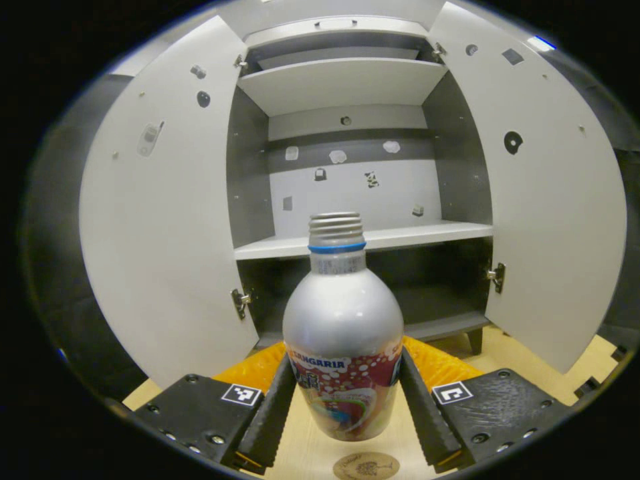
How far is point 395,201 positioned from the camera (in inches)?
21.57

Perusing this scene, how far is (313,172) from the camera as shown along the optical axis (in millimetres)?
560

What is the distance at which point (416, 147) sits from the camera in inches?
20.06

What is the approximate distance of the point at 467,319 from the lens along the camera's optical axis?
289 mm

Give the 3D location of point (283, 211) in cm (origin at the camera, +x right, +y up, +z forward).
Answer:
(-10.2, 9.0, 59.0)

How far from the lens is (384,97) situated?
456 mm

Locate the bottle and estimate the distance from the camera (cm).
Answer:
(343, 347), 7.8 cm

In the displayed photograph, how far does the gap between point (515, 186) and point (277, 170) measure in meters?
0.56

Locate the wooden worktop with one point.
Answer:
[303,447]

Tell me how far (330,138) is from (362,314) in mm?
576

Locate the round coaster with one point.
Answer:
(366,466)

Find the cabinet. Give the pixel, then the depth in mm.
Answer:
[350, 166], 545 mm

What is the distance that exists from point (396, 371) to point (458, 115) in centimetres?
51.2

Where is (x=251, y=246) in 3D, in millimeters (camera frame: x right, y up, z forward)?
(-129, -13, 389)

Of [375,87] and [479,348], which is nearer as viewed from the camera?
[479,348]

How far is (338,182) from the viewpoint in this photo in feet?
1.83

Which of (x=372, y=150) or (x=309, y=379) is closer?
(x=309, y=379)

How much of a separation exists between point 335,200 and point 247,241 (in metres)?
0.27

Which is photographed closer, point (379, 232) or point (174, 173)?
point (174, 173)

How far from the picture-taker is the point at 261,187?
519 mm

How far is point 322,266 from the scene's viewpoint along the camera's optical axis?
0.320 feet
